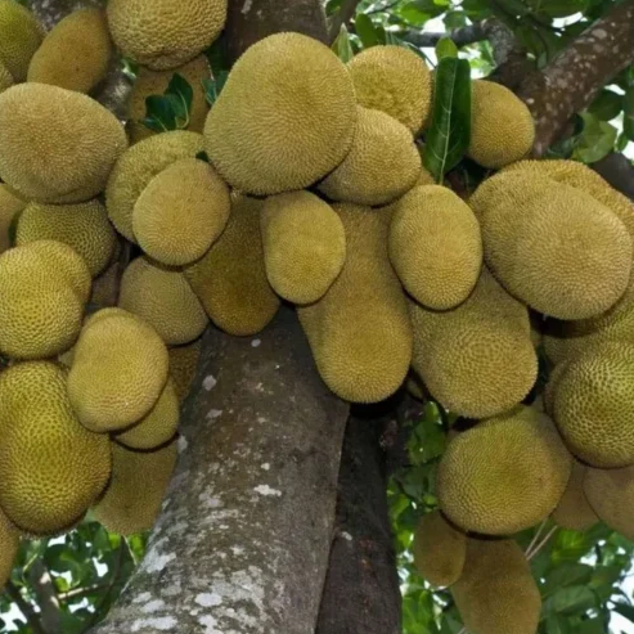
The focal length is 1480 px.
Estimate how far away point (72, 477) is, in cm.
299.5
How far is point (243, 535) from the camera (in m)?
2.600
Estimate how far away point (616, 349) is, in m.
3.024
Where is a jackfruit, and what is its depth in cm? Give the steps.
Pixel: (362, 314)
Endpoints: (359, 401), (364, 208)
Span in pixels = √((364 - 359)² + (401 - 208)²) = 193 px
Physical span ≈ 39.0 cm
Distance = focal length × physical span / span in pixels = 1480 × 39.0 / 193 = 299.1 cm
